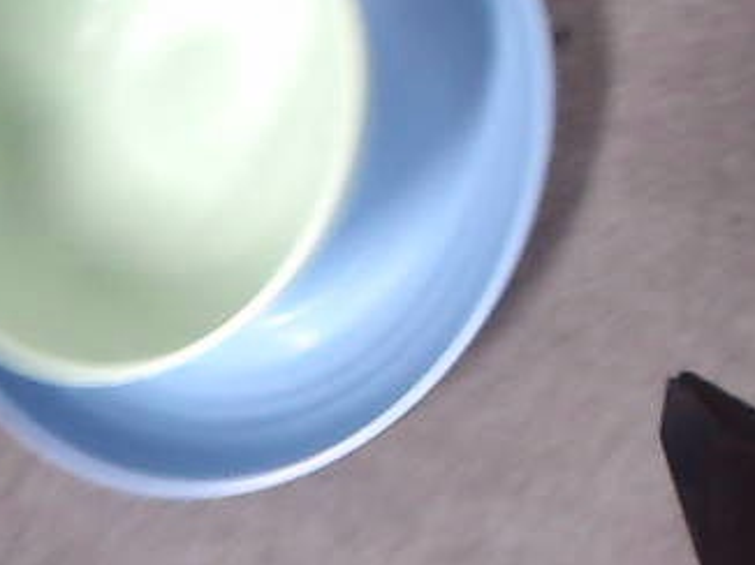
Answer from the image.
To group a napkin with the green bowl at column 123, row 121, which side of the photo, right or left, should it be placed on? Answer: left
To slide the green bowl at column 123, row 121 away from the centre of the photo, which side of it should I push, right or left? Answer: right
